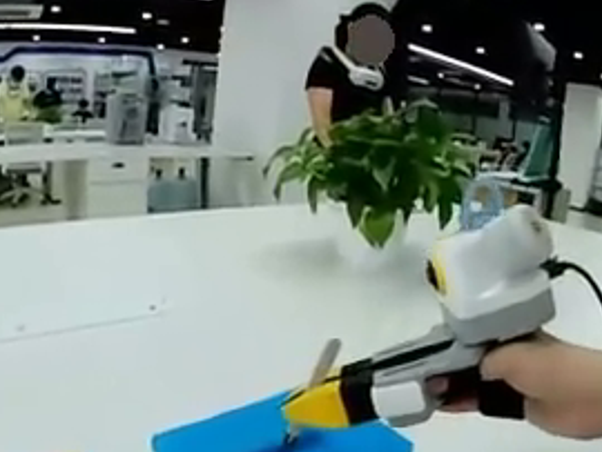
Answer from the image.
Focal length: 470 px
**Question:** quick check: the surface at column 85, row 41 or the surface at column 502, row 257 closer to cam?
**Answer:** The surface at column 502, row 257

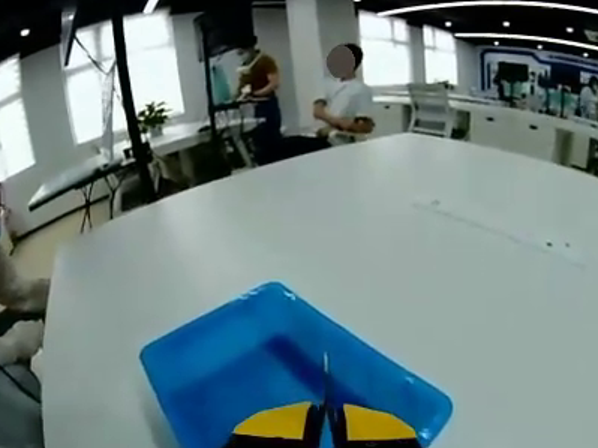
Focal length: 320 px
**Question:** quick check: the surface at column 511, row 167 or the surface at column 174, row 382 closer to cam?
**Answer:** The surface at column 174, row 382

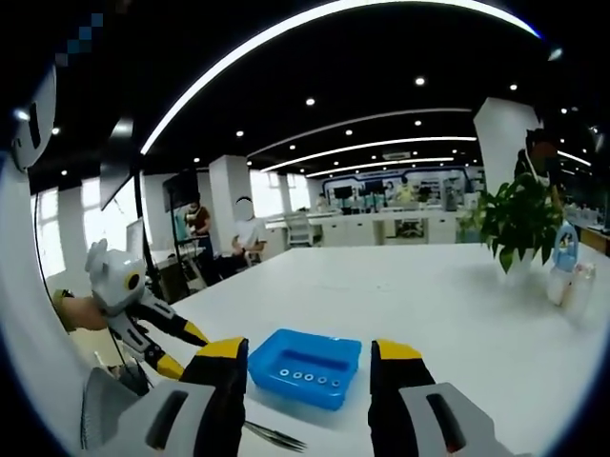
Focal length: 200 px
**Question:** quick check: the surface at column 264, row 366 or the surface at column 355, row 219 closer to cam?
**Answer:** The surface at column 264, row 366

